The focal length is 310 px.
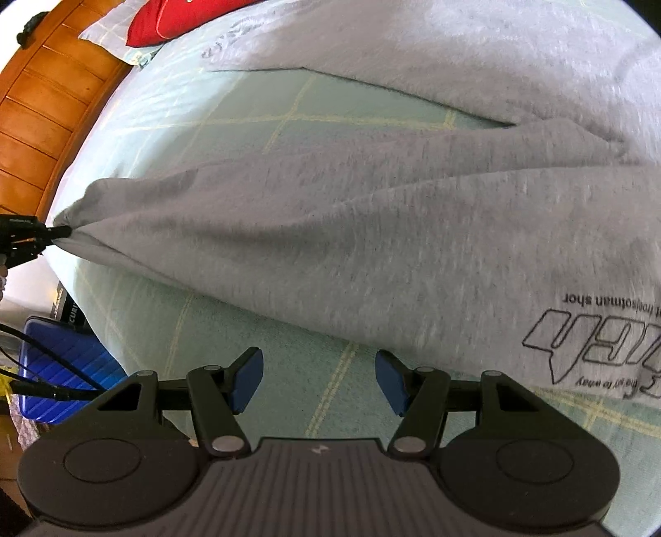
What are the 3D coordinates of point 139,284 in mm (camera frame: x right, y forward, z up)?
(-221, 306, 2)

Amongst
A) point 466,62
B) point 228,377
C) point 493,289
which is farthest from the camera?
point 466,62

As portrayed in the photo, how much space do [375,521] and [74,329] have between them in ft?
3.656

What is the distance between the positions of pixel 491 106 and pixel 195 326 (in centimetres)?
30.7

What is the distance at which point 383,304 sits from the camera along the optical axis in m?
0.153

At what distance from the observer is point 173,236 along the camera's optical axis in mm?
275

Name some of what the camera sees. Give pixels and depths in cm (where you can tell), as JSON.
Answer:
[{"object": "sleeve", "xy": [288, 223], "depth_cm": 19.1}, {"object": "wooden headboard", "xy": [46, 103]}, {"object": "red pillow", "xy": [165, 19]}, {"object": "bed sheet", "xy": [288, 396], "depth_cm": 20.0}]

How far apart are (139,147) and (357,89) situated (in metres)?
0.414

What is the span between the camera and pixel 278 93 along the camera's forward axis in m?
0.287

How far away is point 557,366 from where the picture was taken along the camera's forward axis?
0.378 feet

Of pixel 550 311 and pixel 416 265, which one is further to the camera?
pixel 416 265

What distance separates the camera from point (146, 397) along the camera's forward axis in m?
0.071

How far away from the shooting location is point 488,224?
13.4cm

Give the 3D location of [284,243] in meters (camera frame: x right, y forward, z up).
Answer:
(-0.030, 0.192, 0.027)

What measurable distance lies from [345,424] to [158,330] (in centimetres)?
21.2

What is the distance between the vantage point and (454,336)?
13.5cm

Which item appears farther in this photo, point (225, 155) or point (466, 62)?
point (225, 155)

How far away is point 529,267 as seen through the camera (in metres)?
0.121
